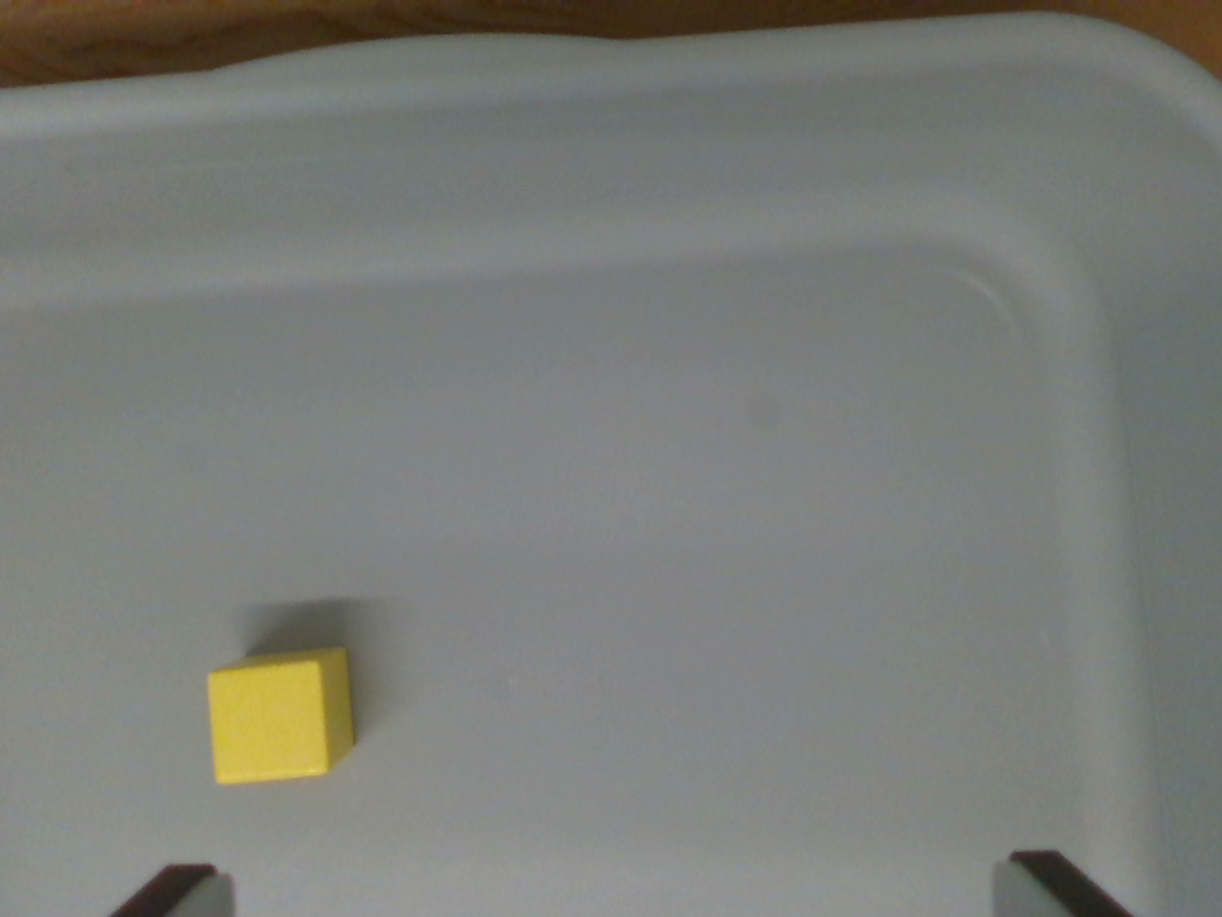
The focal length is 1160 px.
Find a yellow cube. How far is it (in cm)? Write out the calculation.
Pixel: (281, 707)
Opposite edges: (212, 722), (351, 709)
Span in the image = √((351 − 212)² + (722 − 709)²) = 140 px
Actual span ≈ 5.6 cm
Depth = focal length × actual span ÷ span in the image = 1160 × 5.6 ÷ 140 = 46.4 cm
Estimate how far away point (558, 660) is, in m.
0.50
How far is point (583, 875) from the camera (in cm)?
49.7
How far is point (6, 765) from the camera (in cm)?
49.6
